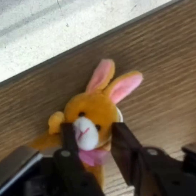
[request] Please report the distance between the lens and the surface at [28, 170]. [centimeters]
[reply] 10.8 centimeters
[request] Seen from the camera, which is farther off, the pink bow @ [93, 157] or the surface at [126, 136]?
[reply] the pink bow @ [93, 157]
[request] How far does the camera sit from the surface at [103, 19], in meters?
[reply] 0.924 meters
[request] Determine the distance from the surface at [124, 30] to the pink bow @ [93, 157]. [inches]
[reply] 3.7 inches
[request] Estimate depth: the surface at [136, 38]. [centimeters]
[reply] 20.7 centimeters
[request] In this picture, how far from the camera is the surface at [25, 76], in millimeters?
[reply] 200 millimeters
